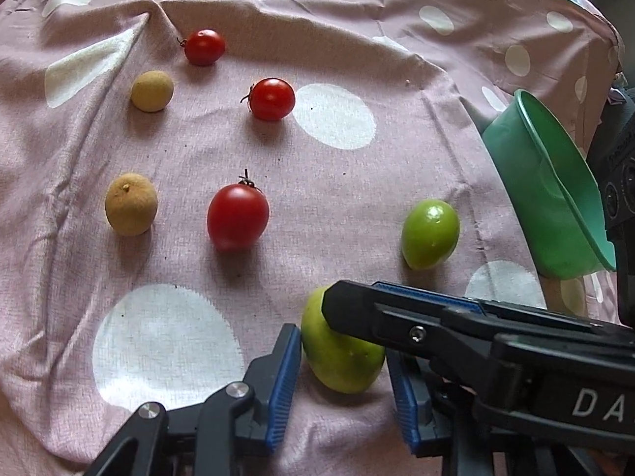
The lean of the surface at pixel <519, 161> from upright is 10°.
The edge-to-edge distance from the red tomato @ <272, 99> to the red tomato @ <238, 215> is 6.3 cm.
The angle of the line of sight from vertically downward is 33°.
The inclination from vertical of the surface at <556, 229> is 11°.
